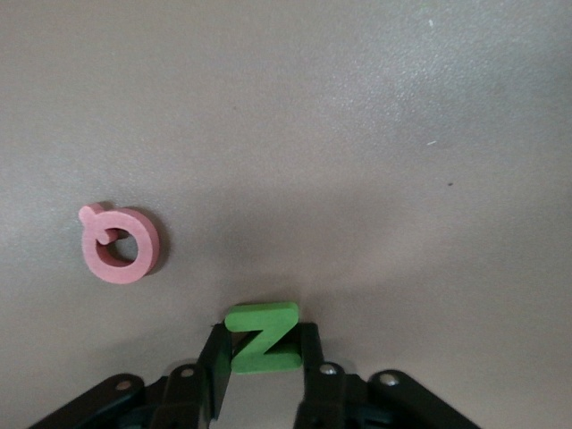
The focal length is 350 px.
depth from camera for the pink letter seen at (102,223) 15 centimeters
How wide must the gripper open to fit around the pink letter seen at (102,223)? 3 centimeters
